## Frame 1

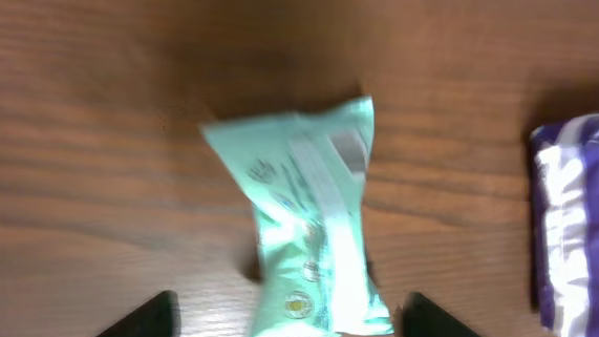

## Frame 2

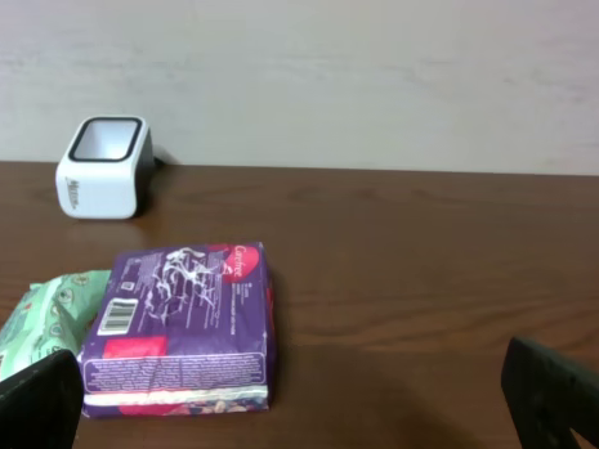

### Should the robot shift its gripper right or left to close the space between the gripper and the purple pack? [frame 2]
left

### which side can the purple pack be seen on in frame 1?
right

